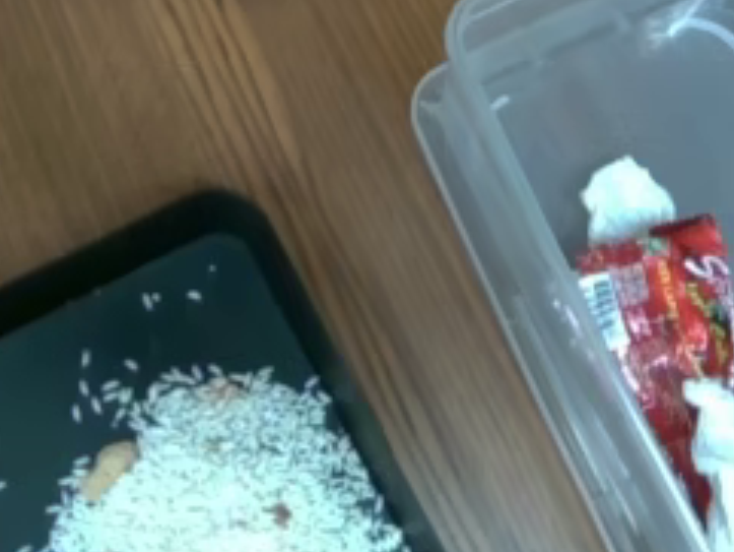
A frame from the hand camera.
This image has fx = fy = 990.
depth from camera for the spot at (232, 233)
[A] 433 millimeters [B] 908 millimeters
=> A
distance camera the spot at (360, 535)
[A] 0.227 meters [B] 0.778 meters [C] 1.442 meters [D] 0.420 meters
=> D
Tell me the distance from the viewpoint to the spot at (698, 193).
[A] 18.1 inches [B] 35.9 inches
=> A
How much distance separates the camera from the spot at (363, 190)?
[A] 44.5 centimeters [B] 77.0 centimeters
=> A
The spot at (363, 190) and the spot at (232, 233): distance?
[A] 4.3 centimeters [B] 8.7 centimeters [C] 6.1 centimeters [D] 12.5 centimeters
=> C
